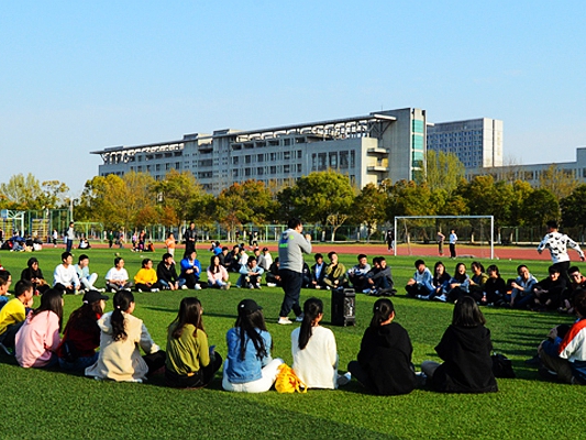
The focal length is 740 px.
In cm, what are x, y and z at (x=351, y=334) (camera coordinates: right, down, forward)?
(92, 181, 1167)

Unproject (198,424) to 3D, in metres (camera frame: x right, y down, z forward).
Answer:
(-0.82, 1.76, 6.38)

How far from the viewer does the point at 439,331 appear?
40.0 ft

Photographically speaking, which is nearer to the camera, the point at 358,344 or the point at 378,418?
the point at 378,418

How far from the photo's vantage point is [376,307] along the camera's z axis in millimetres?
7483

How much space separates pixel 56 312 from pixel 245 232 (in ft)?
220

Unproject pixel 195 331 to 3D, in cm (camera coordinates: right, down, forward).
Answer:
(-100, 114, 759)

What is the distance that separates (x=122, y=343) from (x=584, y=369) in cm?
493

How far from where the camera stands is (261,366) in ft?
25.0

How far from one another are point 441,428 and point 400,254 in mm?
38222

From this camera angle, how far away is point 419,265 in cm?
1783

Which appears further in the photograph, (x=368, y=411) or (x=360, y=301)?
(x=360, y=301)

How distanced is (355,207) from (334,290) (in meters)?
64.1

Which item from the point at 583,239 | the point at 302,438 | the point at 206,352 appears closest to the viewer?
the point at 302,438

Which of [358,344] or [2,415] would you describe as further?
[358,344]

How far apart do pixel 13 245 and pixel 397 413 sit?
42.7m

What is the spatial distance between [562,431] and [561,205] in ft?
210

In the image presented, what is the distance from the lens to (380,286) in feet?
61.2

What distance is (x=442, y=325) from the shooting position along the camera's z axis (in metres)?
13.0

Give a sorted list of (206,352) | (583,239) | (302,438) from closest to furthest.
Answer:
(302,438) < (206,352) < (583,239)

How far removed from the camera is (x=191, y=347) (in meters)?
7.56

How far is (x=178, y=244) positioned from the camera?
230ft

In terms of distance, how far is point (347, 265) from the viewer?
3275 cm
